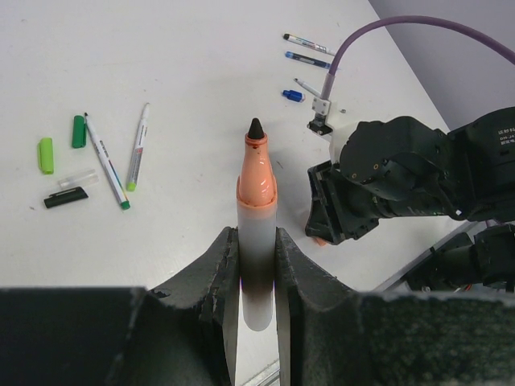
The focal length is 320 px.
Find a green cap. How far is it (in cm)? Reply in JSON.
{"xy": [45, 149], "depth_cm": 35.1}
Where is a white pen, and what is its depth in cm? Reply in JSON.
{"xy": [142, 129], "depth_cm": 41.0}
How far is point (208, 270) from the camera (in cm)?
9.2
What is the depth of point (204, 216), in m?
0.409
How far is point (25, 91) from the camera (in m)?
0.371
